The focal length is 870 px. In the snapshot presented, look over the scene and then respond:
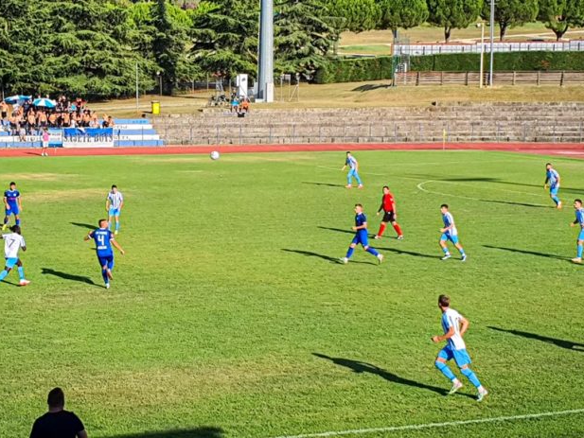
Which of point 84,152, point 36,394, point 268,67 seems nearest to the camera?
point 36,394

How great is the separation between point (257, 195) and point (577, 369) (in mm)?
22802

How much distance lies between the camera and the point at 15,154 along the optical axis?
2181 inches

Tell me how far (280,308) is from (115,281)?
462 cm

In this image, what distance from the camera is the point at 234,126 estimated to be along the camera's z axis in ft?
221

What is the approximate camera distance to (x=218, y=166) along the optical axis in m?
49.1

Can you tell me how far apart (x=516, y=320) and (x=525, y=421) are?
5.38 meters

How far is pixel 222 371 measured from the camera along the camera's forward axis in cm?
1401

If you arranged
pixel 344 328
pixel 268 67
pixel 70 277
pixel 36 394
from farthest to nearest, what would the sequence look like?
pixel 268 67 > pixel 70 277 > pixel 344 328 > pixel 36 394

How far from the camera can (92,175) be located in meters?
43.6

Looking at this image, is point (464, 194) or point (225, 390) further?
point (464, 194)

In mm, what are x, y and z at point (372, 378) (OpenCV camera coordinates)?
(1280, 2545, 13770)

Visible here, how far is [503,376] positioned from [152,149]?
162ft

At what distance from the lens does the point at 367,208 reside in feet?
108

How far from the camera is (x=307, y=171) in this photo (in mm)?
46092

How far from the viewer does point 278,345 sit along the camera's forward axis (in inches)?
604

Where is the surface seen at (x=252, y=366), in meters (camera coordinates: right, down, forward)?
(-0.65, 2.43, 14.24)

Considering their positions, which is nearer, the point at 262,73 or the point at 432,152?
the point at 432,152

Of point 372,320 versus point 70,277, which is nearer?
point 372,320

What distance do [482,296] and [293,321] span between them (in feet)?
15.4

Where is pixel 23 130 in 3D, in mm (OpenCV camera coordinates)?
(-19080, -6315, 61490)

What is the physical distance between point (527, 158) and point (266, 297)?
40807 mm

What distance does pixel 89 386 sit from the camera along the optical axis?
43.6 ft
